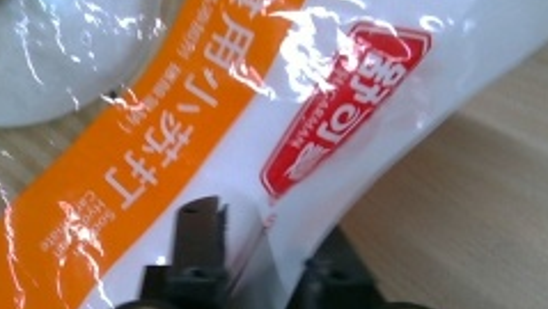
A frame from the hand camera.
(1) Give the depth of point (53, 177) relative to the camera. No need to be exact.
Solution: Around 13 cm.
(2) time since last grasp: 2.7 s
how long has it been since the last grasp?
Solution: it's been 2.7 seconds since the last grasp.
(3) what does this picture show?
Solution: a close-up of a gripper at a glossy printed plastic packet on a light brown wood-look surface.
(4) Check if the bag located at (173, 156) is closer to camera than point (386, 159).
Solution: No.
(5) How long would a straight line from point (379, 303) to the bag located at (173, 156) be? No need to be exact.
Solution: Around 7 cm.
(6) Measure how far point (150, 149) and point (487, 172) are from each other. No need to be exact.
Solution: Around 8 cm.
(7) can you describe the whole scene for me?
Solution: a shiny plastic packet, white with an orange band and a red logo, fills much of the view over a light wood-look surface. dark gripper fingers reach in from the bottom edge, right up against the packet. part of a round whitish object shows in the top left corner.
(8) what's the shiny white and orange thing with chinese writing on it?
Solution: a plastic packet of baking soda
